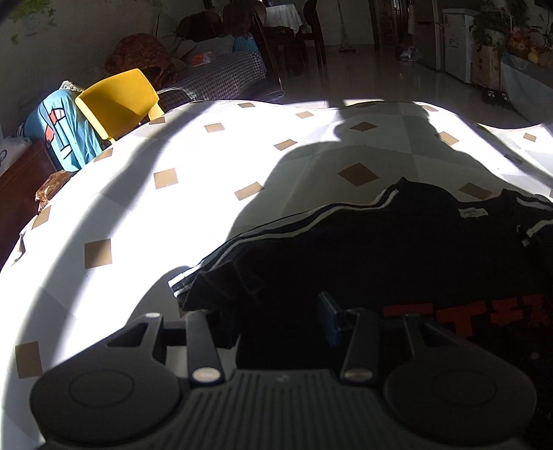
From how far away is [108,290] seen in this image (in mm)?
265

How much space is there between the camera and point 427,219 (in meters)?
0.204

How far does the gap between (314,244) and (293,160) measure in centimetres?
24.0

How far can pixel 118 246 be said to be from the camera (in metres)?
0.308

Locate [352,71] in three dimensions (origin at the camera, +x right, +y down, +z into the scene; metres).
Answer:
(0.703, -1.690, 2.113)

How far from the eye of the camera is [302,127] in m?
0.558

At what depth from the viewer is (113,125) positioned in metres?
0.509

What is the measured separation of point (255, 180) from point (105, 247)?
0.255 m

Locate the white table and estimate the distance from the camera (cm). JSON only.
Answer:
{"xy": [173, 208], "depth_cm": 36.6}

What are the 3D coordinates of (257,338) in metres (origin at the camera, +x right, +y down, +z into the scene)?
(-0.018, 0.070, 0.172)

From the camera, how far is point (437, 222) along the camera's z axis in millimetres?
201

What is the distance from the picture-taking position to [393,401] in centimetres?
4.8

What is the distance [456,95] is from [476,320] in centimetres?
212.8

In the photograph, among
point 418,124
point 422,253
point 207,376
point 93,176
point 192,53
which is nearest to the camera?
point 207,376

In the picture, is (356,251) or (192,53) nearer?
(356,251)

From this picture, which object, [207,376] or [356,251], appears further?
[356,251]

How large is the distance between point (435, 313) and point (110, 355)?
202 millimetres

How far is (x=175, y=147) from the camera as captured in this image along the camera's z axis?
465 millimetres

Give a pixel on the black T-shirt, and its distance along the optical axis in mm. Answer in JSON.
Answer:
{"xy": [397, 249], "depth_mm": 200}
